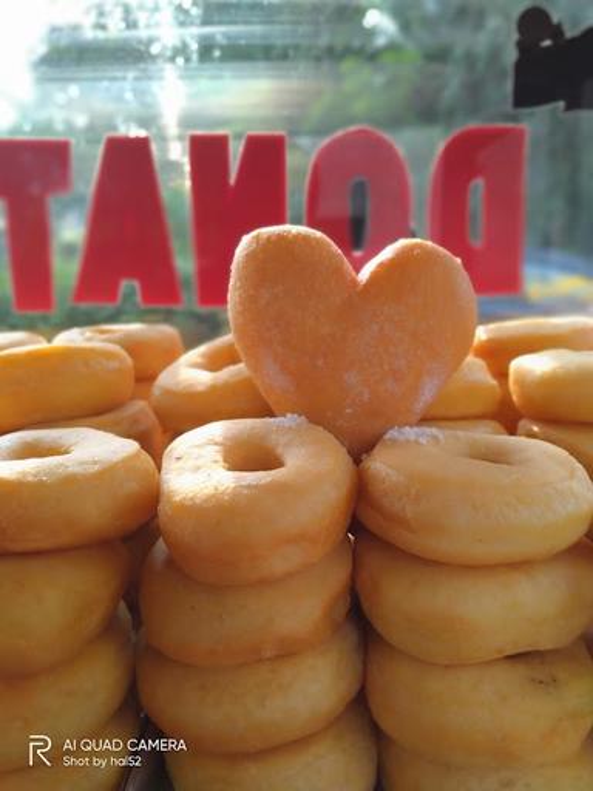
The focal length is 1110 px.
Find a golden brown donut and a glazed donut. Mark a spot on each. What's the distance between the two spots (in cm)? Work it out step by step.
Golden brown donut: pixel (348, 328), depth ≈ 44.1 cm
Glazed donut: pixel (252, 695), depth ≈ 40.1 cm
Difference in the image plane ≈ 14.0 cm
Depth difference = 44.1 − 40.1 = 4.0 cm
Total distance = √(difference in the image plane² + depth difference²) = √(14.0² + 4.0²) = 14.6 cm
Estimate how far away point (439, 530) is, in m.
0.392
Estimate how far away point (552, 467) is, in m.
0.408
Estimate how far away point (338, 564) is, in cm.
41.5
